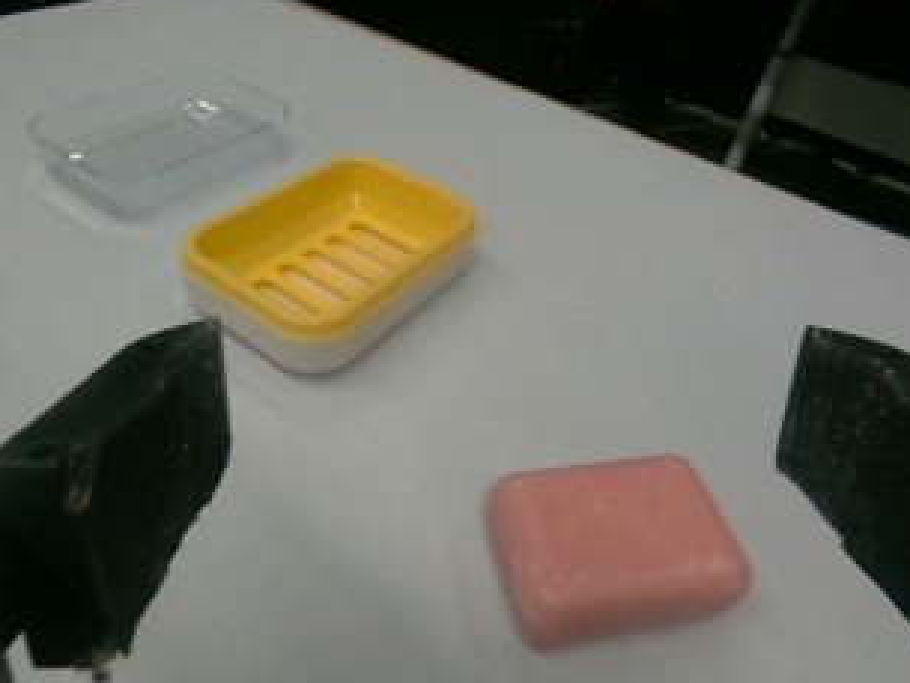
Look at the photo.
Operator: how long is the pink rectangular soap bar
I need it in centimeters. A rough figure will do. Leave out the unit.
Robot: 8
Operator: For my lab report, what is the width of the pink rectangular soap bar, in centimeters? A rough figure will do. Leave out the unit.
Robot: 5
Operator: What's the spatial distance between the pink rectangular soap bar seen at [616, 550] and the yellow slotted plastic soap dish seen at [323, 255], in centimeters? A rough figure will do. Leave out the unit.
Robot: 20
